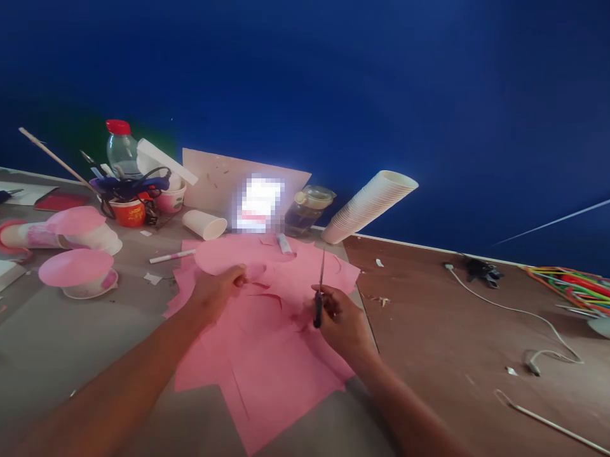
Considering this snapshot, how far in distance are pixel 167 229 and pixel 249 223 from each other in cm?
18.6

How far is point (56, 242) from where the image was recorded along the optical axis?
0.228 m

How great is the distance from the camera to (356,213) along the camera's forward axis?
449 mm

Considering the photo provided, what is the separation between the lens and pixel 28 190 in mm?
298

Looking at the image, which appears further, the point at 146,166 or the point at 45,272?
the point at 146,166

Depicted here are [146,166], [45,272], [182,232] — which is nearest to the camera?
[45,272]

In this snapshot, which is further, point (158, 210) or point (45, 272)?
point (158, 210)

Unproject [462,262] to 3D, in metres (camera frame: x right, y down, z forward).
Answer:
(0.404, 0.122, 0.678)

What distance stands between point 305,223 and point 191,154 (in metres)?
0.300

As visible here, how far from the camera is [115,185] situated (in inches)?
10.13

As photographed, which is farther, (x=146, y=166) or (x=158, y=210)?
(x=158, y=210)

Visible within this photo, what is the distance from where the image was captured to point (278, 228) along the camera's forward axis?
47.8 centimetres

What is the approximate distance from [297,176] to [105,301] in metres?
0.436

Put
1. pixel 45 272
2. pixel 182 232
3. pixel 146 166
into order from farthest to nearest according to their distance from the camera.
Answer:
1. pixel 182 232
2. pixel 146 166
3. pixel 45 272

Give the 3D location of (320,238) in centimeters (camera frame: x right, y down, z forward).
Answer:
(3.6, 3.5, 54.5)

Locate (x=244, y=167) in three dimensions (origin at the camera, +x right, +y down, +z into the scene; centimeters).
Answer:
(-11.6, -16.0, 38.0)

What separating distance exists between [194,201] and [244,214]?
132 mm

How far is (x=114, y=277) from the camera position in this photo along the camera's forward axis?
0.845 feet

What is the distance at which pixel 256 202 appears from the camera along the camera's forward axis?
45.8 centimetres

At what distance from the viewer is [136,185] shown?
271mm

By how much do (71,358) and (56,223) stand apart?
270mm

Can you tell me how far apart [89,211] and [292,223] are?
0.369 metres

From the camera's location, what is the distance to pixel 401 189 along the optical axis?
40.0cm
